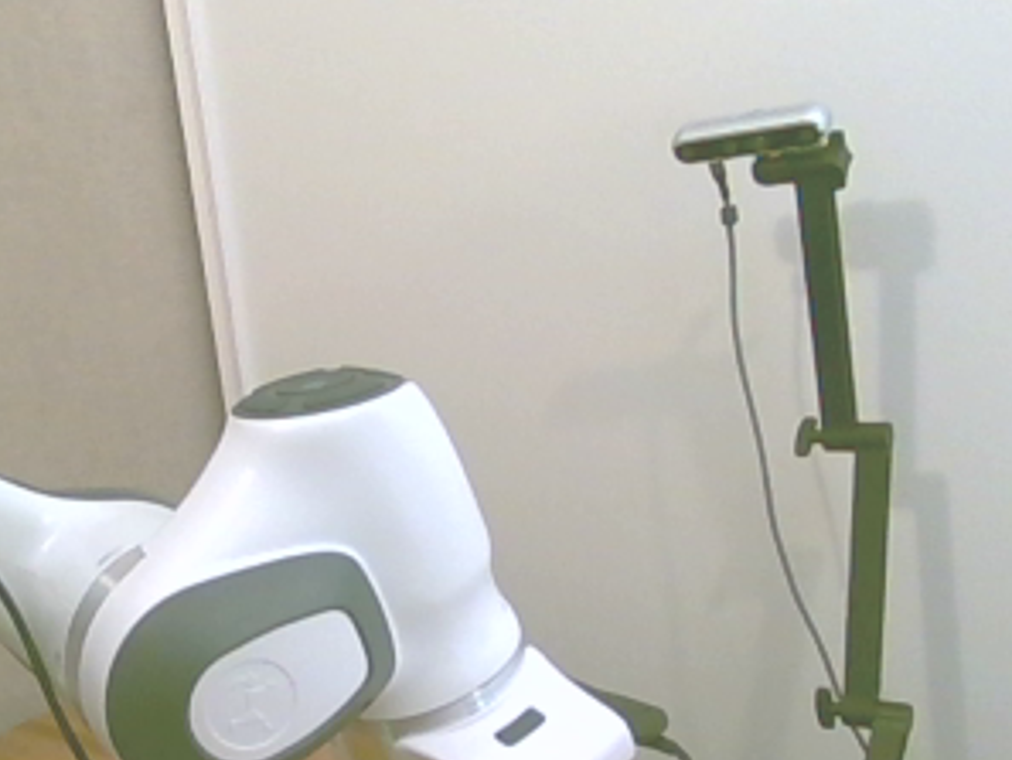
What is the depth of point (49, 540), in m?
0.564
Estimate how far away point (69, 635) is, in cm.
51.1
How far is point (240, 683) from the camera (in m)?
0.472
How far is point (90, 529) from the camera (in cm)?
55.9
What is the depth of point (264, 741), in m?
0.480
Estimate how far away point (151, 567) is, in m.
0.488
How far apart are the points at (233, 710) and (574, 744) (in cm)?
13.4
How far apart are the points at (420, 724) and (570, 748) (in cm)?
5.9
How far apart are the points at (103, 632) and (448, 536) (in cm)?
13.3
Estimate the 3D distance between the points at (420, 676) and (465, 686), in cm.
1.8
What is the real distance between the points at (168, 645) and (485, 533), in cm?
14.0
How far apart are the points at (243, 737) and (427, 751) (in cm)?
8.6
